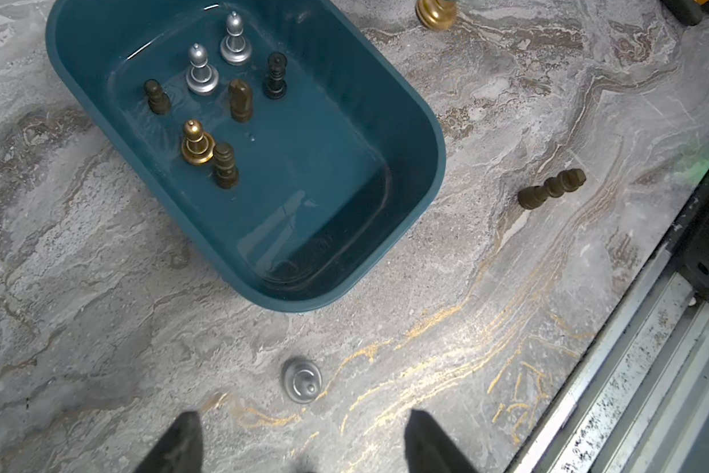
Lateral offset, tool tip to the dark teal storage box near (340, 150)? right 2.6 cm
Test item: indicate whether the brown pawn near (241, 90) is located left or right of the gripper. left
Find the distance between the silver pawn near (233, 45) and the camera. 29.4 cm
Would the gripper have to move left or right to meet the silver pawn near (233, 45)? left
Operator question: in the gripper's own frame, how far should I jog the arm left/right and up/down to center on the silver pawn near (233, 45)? left 5.6 cm and up 6.4 cm
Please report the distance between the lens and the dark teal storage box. 29.8 cm
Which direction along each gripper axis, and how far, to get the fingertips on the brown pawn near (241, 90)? left 4.5 cm, up 4.1 cm and forward 20.8 cm
